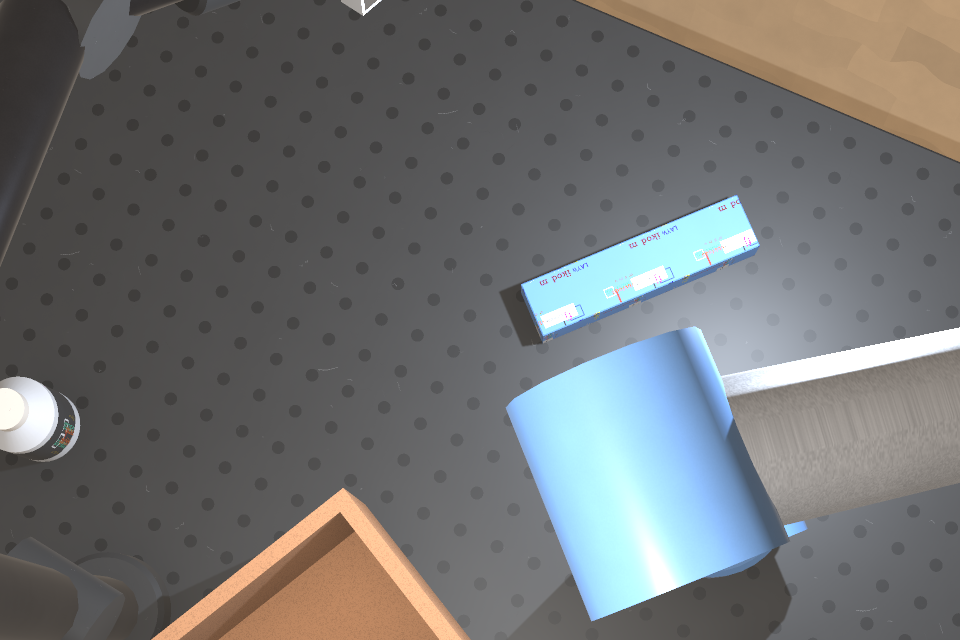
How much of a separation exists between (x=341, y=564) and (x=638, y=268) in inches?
12.55

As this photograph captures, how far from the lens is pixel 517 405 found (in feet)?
2.709

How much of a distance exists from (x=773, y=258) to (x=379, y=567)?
1.269 ft

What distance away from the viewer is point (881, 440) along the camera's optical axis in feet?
2.778

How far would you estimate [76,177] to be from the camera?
148.7 cm

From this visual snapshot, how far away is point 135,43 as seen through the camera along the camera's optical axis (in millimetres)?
1504

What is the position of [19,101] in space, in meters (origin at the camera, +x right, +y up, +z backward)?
(-0.234, 0.111, -0.954)

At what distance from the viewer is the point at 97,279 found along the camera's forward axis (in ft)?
4.833

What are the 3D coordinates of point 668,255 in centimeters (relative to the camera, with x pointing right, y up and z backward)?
(14.3, 4.9, -142.5)

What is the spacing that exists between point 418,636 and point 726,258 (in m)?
0.369

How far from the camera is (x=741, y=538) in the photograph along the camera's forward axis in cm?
79.4

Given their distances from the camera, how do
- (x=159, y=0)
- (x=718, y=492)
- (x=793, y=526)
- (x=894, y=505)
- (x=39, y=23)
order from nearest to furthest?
(x=718, y=492), (x=39, y=23), (x=159, y=0), (x=793, y=526), (x=894, y=505)

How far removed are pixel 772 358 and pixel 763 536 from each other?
2.159 ft

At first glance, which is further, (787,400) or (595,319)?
(595,319)

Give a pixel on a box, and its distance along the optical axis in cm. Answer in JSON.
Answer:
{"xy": [639, 268], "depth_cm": 142.4}

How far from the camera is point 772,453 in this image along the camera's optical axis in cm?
82.4

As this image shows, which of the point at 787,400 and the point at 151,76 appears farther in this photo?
the point at 151,76

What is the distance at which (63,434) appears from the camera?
1.411 m
